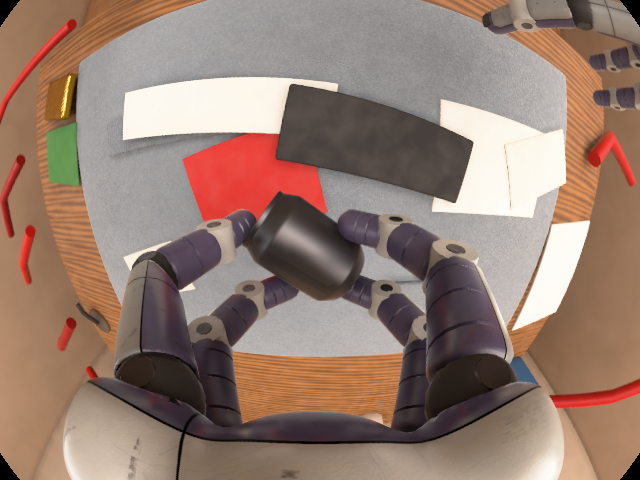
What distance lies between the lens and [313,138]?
0.32m

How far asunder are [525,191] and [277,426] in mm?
570

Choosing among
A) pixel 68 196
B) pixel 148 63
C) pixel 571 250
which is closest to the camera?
pixel 148 63

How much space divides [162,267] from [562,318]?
2198 mm

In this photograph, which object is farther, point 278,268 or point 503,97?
point 503,97

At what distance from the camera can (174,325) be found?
0.07 meters

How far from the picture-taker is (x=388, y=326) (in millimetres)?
161

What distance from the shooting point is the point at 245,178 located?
0.35 meters

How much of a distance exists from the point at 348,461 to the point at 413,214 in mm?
402

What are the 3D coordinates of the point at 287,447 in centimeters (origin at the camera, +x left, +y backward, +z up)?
(0.5, -2.6, -3.3)

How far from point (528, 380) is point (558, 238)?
0.61 m

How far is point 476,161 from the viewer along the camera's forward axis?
0.34 m

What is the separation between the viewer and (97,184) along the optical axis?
1.122 feet

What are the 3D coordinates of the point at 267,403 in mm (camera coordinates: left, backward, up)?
(200, -716, -624)

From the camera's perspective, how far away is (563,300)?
39.71 inches

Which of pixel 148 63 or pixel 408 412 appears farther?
pixel 148 63

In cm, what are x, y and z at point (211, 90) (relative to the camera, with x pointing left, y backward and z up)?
(16.7, -27.8, 23.1)

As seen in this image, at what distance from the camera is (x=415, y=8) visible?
0.742ft

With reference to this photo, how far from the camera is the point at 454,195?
1.165 ft

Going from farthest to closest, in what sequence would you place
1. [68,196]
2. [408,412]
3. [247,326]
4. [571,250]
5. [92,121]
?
[571,250] → [68,196] → [92,121] → [247,326] → [408,412]

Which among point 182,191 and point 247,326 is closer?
point 247,326

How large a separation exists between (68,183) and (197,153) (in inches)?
18.12
